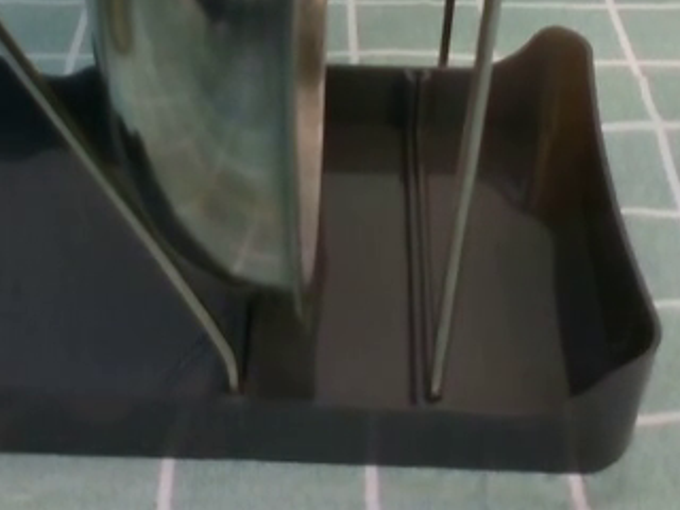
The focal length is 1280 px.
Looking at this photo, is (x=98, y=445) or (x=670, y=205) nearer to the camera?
(x=98, y=445)

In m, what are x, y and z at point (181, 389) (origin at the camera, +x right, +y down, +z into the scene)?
(-0.041, 0.035, 0.335)

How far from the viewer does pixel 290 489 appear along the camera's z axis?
1.026 feet

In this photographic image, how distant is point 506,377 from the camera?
1.124 ft

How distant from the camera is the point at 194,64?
23.4 cm

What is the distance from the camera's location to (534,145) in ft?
1.327

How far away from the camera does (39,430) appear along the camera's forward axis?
1.022ft

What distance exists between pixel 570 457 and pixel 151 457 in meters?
0.102

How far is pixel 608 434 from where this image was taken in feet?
1.041

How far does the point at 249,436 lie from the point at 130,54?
4.32 inches

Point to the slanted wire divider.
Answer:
(56,103)

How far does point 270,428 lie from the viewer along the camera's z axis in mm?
311

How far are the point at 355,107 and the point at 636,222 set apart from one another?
0.314 feet

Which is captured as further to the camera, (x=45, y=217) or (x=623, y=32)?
(x=623, y=32)

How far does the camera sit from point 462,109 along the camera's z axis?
412 millimetres

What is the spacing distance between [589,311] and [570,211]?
0.037 metres

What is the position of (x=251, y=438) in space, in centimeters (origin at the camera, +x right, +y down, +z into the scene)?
(-2.1, 4.4, 31.3)

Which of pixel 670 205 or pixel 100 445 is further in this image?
pixel 670 205
